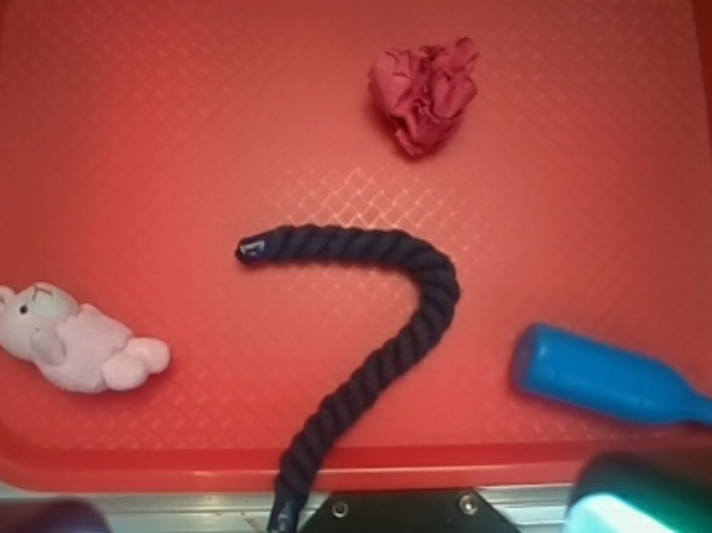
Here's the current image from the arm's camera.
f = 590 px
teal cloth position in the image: Teal cloth not visible.
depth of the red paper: 292 millimetres.
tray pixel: column 173, row 56
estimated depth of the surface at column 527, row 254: 299 millimetres.
